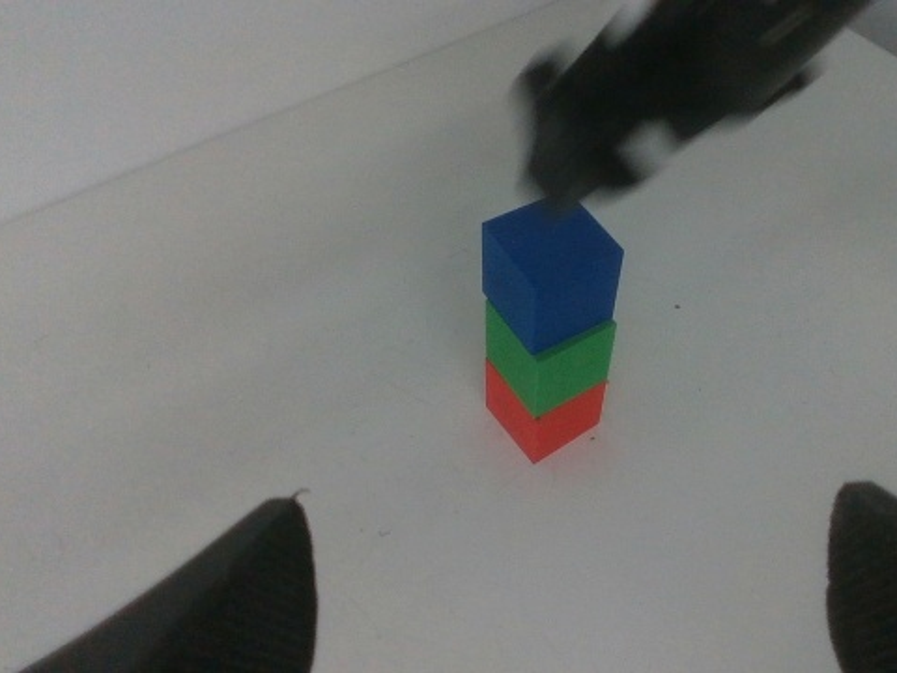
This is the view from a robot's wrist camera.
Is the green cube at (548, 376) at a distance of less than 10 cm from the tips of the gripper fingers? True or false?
false
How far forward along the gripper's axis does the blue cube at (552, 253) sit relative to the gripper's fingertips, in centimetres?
29.1 cm
